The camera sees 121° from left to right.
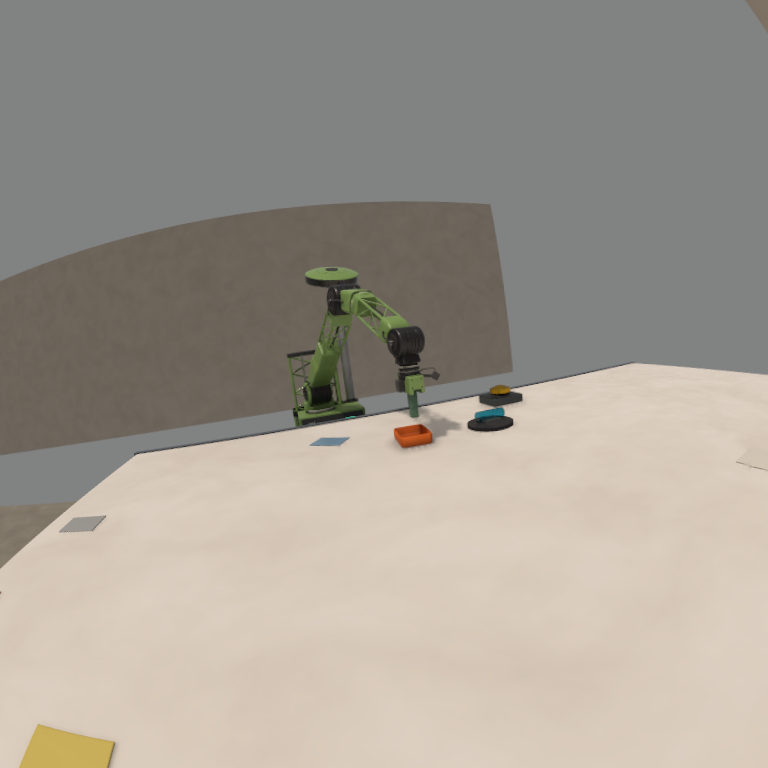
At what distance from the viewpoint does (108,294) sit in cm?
594.8

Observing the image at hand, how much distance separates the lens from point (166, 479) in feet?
3.24

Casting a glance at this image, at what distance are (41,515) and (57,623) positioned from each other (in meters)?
3.95

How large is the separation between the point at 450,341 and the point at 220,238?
5439mm

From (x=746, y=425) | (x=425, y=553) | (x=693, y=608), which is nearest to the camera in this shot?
(x=693, y=608)

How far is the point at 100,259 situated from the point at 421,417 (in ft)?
26.55

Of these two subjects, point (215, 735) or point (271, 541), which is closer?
point (215, 735)

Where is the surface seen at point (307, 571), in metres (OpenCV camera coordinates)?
(-0.120, 0.295, 0.511)

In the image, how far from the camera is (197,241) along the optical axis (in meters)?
6.37

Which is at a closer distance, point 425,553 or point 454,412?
point 425,553

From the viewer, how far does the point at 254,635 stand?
36.5 cm

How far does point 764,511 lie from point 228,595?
895 mm

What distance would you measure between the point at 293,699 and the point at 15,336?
9.96 metres

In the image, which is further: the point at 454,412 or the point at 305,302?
the point at 305,302

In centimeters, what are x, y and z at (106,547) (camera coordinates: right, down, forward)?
(-59.2, 34.9, 56.1)

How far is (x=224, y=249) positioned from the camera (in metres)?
6.55

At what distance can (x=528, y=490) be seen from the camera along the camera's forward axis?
682mm

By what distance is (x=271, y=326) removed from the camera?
6971 millimetres

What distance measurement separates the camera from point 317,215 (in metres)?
6.96

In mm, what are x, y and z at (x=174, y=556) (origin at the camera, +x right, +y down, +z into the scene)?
(-394, 325, 552)

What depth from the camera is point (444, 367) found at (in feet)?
26.29

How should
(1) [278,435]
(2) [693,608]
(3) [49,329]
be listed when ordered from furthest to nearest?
(3) [49,329] → (1) [278,435] → (2) [693,608]

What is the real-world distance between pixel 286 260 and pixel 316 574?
23.743 ft
